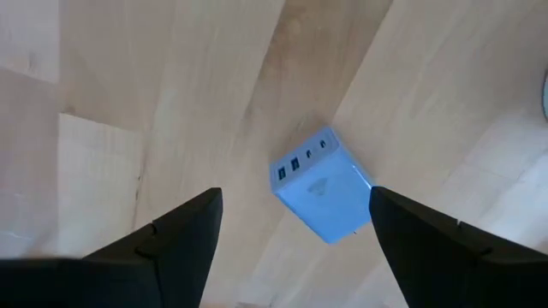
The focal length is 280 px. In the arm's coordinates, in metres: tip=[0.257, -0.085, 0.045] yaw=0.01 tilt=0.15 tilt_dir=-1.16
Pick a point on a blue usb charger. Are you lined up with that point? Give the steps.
Blue usb charger: at (323, 186)
Spot straight below the gripper: (284, 135)
Offset right in the picture: about 0.019 m
Offset up in the picture: about -0.018 m
Picture right, in the arm's axes = (cos(yaw), sin(yaw)) = (cos(0.01), sin(0.01)) = (1.000, 0.010)
Picture up, in the arm's axes = (-sin(yaw), cos(yaw)) = (-0.010, 1.000)
Move = offset right * picture right + offset up * picture up = 0.019 * (1.000, 0.010) + (-0.018) * (-0.010, 1.000) = (0.019, -0.018) m
Goal = tip + move = (0.257, -0.085) + (0.019, -0.018) = (0.276, -0.103) m
Distance to move = sqrt(0.019^2 + (-0.018)^2) = 0.026 m
Lined up (within 0.02 m)? 0.026 >= 0.02, so no
